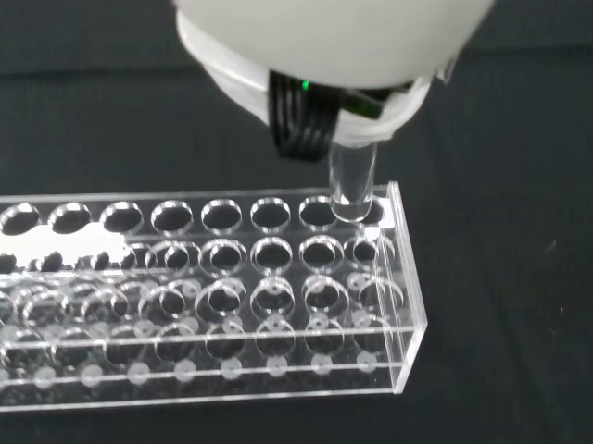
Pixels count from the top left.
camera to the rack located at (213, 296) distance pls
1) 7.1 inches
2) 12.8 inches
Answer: 2
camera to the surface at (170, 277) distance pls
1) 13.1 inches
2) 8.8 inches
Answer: 1
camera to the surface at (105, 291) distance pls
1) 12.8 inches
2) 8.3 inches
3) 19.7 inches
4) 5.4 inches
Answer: 1
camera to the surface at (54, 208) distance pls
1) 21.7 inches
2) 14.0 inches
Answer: 2
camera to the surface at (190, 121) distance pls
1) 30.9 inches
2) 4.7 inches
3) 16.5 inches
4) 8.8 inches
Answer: 3
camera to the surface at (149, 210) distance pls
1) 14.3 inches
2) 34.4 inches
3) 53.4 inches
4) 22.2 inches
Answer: 1
